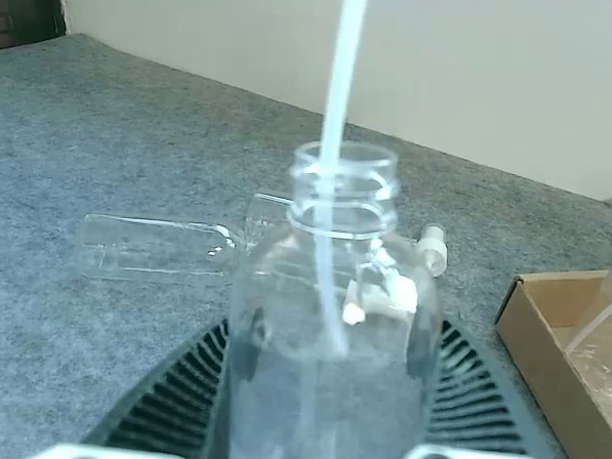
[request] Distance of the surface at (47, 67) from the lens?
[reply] Roughly 57.7 centimeters from the viewpoint.
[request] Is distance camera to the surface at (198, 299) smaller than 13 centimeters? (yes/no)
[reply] no
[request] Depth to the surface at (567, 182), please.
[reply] Its depth is about 42.1 centimeters.
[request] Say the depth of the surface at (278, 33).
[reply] Roughly 50.6 centimeters from the viewpoint.
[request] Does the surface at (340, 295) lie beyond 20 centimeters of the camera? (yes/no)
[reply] no
